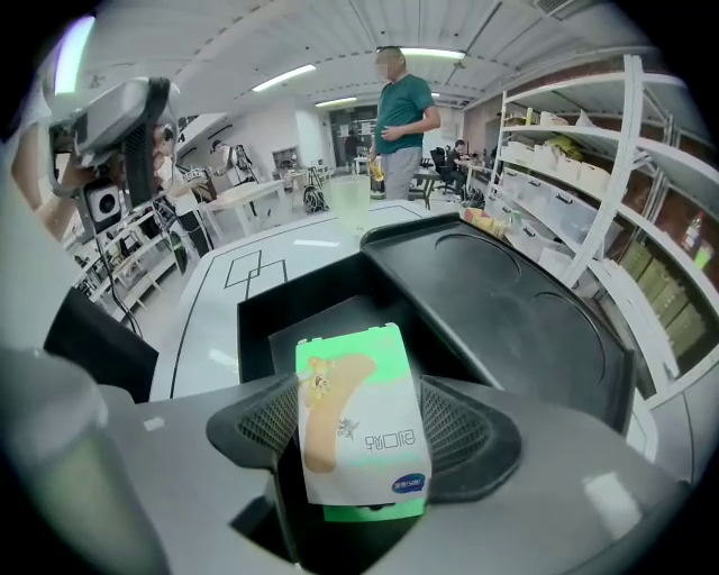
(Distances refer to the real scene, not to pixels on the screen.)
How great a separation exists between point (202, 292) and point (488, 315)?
0.400 m

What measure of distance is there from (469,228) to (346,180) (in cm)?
23.1

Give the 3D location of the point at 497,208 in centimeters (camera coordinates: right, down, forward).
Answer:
(185.8, -110.5, 176.7)

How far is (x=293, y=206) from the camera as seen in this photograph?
3101 mm

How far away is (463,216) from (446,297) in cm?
303.5

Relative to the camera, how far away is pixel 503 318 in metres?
0.094

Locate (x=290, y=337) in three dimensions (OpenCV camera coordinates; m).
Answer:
(-0.075, 0.052, 0.176)

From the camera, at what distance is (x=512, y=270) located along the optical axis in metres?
0.127

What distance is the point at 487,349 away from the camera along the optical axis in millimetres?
82

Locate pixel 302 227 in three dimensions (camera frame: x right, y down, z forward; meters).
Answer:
(-0.133, -0.151, 0.381)

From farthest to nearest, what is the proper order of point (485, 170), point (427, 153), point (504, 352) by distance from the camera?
1. point (427, 153)
2. point (485, 170)
3. point (504, 352)

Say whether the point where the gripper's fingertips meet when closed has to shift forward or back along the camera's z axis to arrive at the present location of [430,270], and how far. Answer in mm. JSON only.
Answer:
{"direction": "forward", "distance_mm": 27}

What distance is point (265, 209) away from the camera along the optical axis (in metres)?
3.021

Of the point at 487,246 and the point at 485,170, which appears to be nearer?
the point at 487,246

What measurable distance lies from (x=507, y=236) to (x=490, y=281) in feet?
7.639

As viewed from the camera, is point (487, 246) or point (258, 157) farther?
point (258, 157)

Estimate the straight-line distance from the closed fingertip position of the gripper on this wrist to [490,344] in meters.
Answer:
0.091

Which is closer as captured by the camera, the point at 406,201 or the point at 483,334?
the point at 483,334

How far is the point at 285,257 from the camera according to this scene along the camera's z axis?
0.962 ft

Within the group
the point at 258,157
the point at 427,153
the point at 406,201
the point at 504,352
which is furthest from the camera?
the point at 427,153

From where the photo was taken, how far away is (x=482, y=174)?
2645mm

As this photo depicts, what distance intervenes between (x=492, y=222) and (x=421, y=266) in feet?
8.297

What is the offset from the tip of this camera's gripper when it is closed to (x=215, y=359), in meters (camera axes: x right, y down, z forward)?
(-0.163, 0.029, 0.052)

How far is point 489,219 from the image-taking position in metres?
1.825

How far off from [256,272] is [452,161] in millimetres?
4448

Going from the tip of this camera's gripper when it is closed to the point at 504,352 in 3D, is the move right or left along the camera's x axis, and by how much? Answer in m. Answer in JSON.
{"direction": "right", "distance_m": 0.094}

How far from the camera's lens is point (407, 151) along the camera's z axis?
3.268 ft
